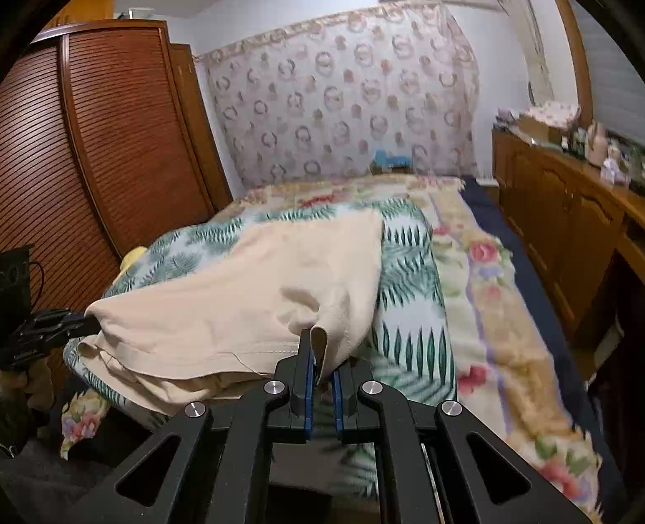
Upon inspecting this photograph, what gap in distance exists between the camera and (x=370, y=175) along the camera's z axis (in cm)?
215.1

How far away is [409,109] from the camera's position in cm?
174.1

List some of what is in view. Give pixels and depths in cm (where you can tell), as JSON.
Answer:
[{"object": "floral blanket", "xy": [499, 304], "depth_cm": 56.0}, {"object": "garment", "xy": [256, 292]}, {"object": "slatted wooden wardrobe", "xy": [94, 145]}, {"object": "patterned cloth", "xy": [344, 96], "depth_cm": 180.3}]

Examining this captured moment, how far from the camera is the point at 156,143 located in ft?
3.475

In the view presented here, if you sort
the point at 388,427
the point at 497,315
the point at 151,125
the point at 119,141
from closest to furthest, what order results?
the point at 388,427 → the point at 497,315 → the point at 119,141 → the point at 151,125

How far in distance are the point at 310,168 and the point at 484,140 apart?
154.0 centimetres

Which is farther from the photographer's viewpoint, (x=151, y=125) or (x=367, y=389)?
(x=151, y=125)

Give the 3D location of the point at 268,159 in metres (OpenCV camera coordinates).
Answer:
(-0.492, -0.943, 2.255)

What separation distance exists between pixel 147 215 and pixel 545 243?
2.137 metres

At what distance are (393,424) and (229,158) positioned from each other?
2654mm

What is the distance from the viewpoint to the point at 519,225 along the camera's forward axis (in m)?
1.438

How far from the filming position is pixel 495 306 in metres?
0.561

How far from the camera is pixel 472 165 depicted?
1819 mm

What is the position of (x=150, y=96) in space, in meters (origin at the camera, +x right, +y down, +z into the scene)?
(-0.903, -0.888, 0.948)

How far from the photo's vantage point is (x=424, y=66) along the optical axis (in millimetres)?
1483

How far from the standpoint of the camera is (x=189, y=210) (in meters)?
1.343

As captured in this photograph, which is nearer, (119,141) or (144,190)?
(119,141)

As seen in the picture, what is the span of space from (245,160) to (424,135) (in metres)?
1.626
